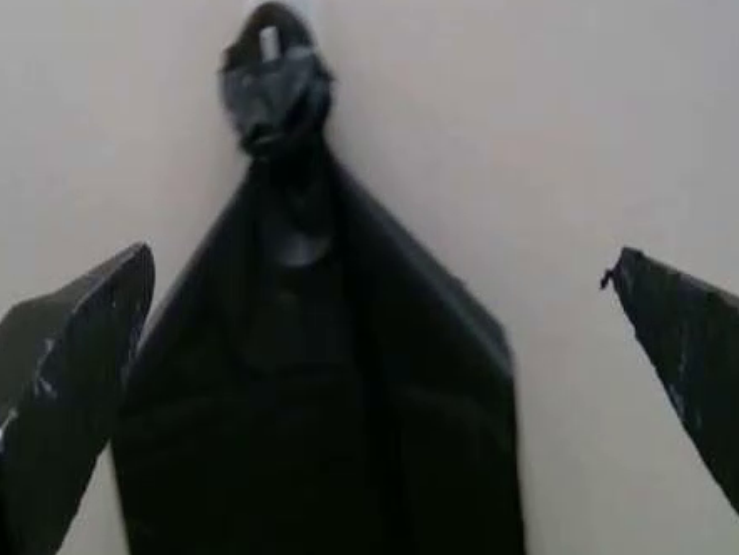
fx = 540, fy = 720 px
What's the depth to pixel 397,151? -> 38.0 cm.
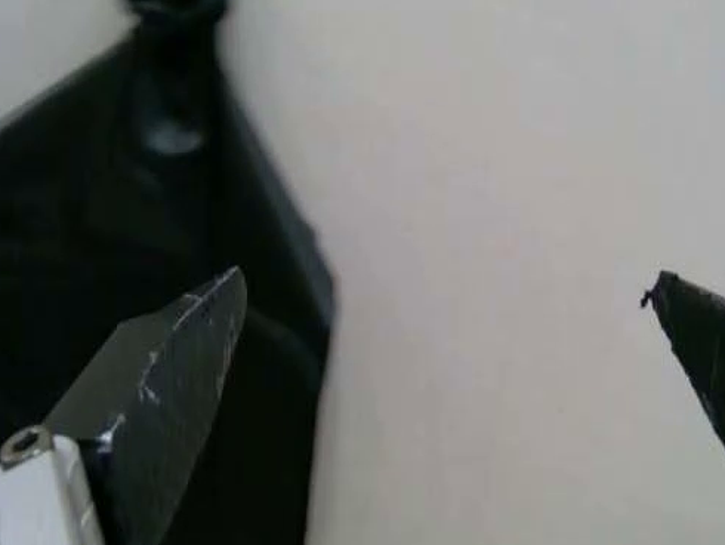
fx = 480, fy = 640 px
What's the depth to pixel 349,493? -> 40.7 cm.
